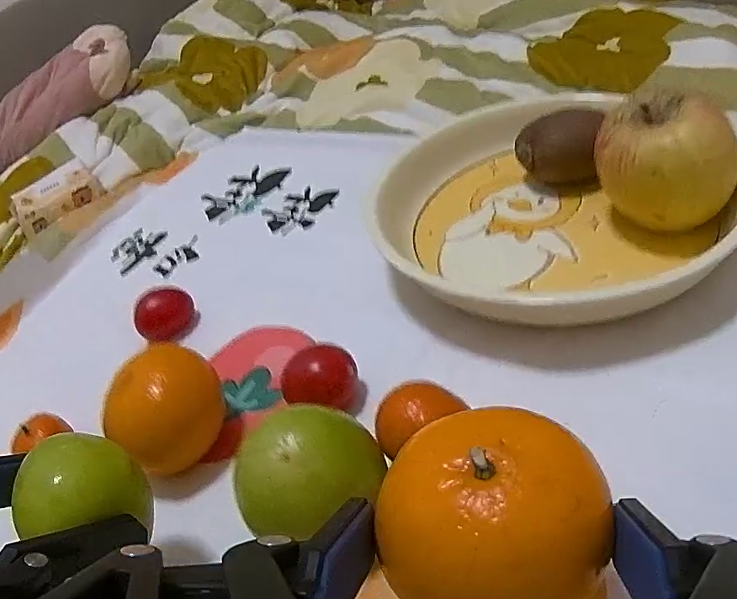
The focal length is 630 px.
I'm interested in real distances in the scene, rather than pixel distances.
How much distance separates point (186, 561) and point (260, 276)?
180 millimetres

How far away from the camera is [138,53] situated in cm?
137.6

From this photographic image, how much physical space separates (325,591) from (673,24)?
0.99 metres

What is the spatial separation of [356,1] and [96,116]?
82.2 cm

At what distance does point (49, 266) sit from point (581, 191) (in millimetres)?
384

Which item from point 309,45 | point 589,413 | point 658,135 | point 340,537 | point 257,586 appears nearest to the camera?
point 257,586

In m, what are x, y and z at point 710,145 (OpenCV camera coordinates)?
(0.147, -0.072, 0.242)

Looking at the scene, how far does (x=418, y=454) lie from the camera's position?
5.13 inches

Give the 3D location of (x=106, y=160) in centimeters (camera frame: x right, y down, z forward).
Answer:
(-49.0, -26.1, 107.1)

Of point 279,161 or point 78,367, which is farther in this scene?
point 279,161

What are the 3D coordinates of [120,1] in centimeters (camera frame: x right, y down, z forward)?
(-63.4, -73.1, 133.3)

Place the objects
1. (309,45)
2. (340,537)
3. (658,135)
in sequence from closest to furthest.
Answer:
(340,537) < (658,135) < (309,45)

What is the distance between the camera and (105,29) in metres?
1.13

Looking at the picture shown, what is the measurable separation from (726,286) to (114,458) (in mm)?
262

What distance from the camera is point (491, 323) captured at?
280 millimetres

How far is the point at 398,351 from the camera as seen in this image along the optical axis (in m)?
0.28

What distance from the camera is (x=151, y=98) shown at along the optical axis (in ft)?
3.75

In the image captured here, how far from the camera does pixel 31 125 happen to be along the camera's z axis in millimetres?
1097

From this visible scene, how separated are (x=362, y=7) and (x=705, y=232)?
1.50m

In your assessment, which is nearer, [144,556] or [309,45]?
[144,556]

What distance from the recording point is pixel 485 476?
0.12 metres

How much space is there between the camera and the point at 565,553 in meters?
0.11

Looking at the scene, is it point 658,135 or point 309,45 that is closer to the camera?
point 658,135
